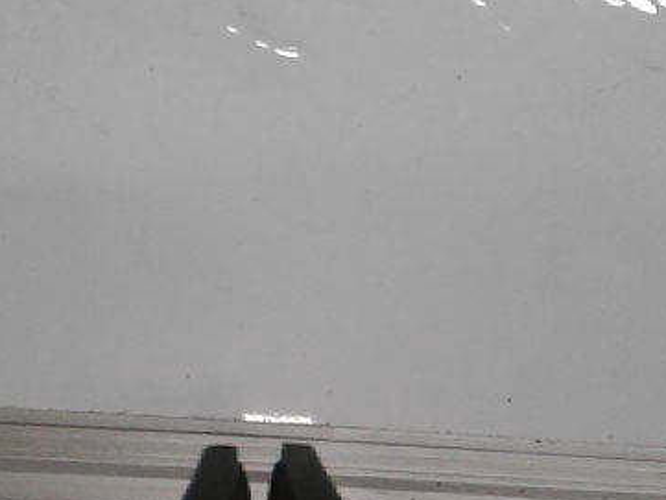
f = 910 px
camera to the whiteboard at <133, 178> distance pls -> 18.8 centimeters.
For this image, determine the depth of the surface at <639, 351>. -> 19.6 centimeters.
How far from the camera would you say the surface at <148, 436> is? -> 18.2 centimeters.
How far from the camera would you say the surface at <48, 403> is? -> 18.1 centimeters.
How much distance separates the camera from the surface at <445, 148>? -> 19.6 centimeters.
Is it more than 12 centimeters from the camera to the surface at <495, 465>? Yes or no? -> Yes.
